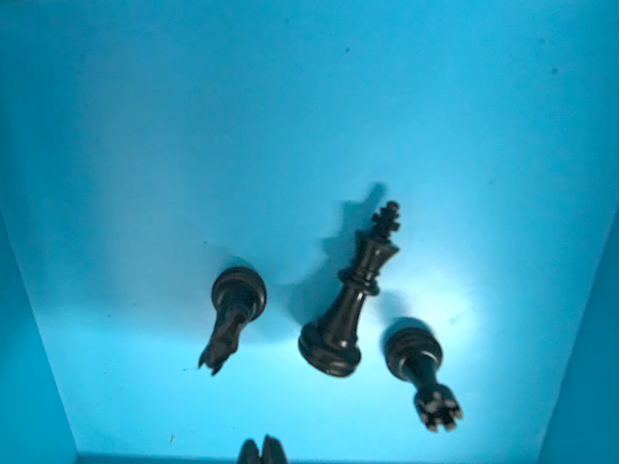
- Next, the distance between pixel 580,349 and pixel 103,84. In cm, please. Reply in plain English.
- The 3D distance between pixel 580,349 and pixel 103,84 comes to 16.1 centimeters.
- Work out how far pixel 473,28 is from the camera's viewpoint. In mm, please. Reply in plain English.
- From the lens, pixel 473,28 is about 93 millimeters away.
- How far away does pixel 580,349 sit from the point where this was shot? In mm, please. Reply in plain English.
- The distance between the lens and pixel 580,349 is 117 millimeters.
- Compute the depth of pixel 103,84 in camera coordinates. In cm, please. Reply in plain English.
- Pixel 103,84 is at a depth of 9.1 centimeters.
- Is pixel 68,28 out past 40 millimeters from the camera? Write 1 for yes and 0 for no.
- 1
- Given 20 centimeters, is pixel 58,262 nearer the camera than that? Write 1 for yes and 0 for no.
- 1
